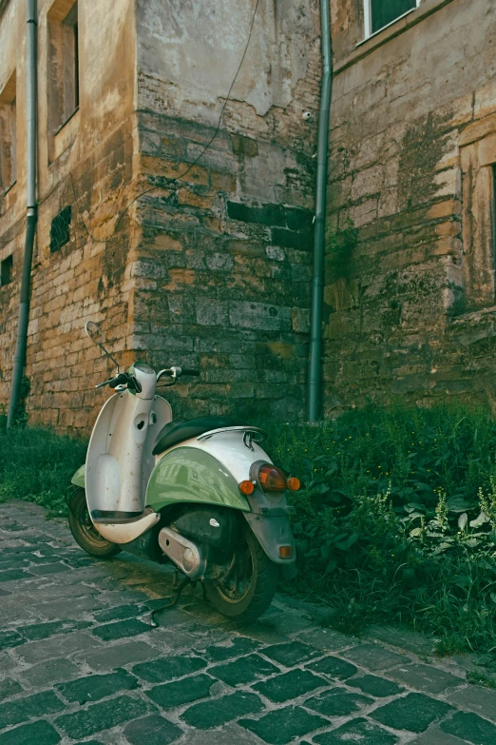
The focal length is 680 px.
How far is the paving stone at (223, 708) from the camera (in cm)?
223.6
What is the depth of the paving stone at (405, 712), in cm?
222.1
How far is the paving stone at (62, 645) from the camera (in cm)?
281.2
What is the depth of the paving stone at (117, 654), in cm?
270.3
